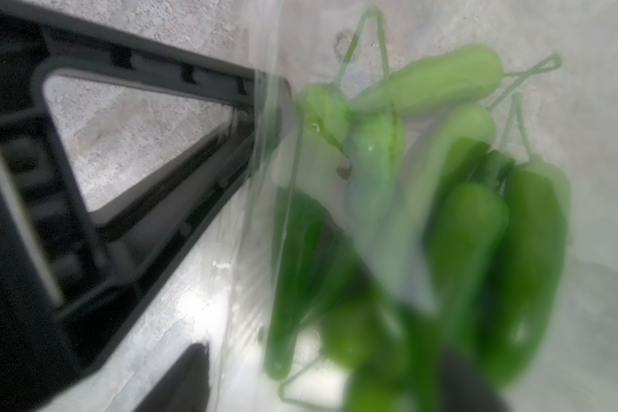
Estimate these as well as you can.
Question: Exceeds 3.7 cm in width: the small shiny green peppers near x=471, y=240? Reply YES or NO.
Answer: NO.

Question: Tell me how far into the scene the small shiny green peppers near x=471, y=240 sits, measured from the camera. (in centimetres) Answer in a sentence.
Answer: The camera is 12.1 cm from the small shiny green peppers near x=471, y=240.

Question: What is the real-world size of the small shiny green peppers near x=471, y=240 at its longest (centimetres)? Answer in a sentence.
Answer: I'd say 4.3 cm.

